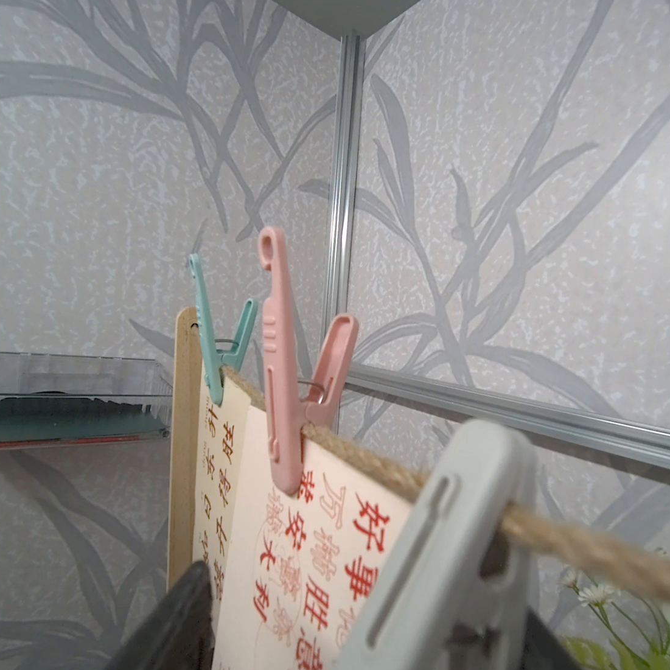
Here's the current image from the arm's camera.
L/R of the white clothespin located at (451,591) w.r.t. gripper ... right
